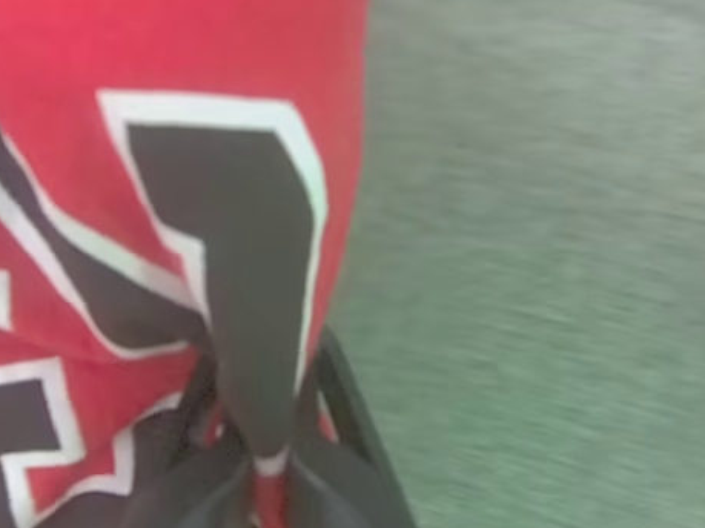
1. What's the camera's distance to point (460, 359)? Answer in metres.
0.148 metres.
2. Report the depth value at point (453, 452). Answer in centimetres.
The depth is 14.9 centimetres.
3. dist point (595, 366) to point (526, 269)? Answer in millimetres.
Around 22 millimetres.
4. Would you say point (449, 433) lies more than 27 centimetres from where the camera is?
No.
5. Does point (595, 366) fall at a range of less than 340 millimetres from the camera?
Yes.
